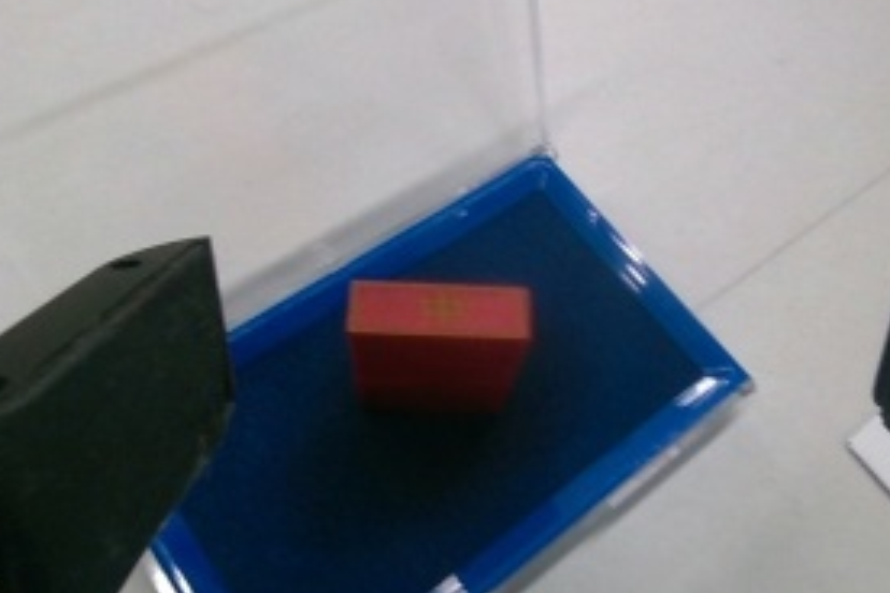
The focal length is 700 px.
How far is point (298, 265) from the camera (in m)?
0.19
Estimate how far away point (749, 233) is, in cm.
21.2
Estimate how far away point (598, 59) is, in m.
0.23
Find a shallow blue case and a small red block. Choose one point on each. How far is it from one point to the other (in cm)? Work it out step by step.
Shallow blue case: pixel (469, 494), depth ≈ 15.5 cm
Small red block: pixel (440, 340), depth ≈ 12.6 cm
Gap in the image plane ≈ 3.5 cm
Depth gap = 15.5 - 12.6 = 2.9 cm
Distance = √(gap in the image plane² + depth gap²) = √(3.5² + 2.9²) = 4.5 cm
